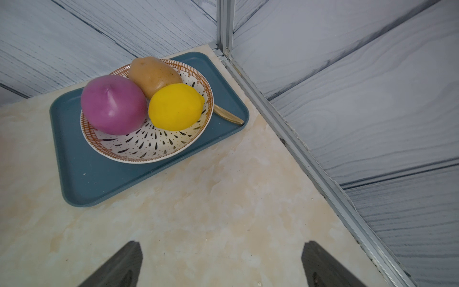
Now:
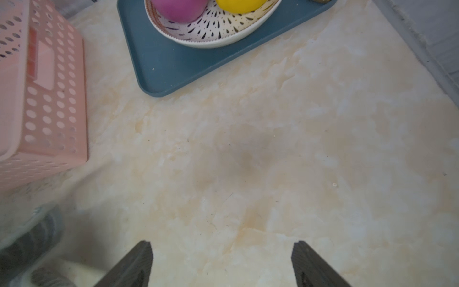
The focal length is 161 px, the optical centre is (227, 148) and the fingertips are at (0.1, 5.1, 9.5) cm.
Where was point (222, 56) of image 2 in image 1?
[159, 164]
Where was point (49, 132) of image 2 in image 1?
out of view
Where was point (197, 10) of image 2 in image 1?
[136, 123]
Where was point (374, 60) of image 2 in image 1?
[275, 168]
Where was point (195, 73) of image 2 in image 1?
[132, 179]
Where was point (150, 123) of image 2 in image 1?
[72, 237]
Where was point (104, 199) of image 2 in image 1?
out of view
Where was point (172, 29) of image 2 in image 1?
[108, 140]
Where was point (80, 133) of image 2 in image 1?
out of view
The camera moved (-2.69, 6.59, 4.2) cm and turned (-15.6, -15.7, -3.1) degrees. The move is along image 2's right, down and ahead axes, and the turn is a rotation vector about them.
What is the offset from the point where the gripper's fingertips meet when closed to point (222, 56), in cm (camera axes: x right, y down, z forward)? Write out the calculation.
Match in image 1: (159, 164)
Lens distortion: small, but non-square pixels can throw off triangulation
Estimated depth ≈ 22.2 cm
Right of the camera ≈ -0.6 cm
Down from the camera ≈ -11.8 cm
Offset = (right, down, depth) − fingertips = (-0.6, -11.8, 22.2) − (0.1, 5.1, 9.5) = (-0.7, -16.9, 12.7) cm
Would the fingertips close on that exact spot? no
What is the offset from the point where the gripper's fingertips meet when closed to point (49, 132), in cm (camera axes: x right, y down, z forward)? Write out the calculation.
Match in image 1: out of view, so can't triangulate
Estimated depth ≈ 19.8 cm
Right of the camera = (x − centre x) × depth ÷ focal length = (49 − 227) × 19.8 ÷ 161 = -21.9 cm
Down from the camera = (y − centre y) × depth ÷ focal length = (132 − 148) × 19.8 ÷ 161 = -2.0 cm
Offset = (right, down, depth) − fingertips = (-21.9, -2.0, 19.8) − (0.1, 5.1, 9.5) = (-22.0, -7.1, 10.3) cm
Would the fingertips close on that exact spot? no
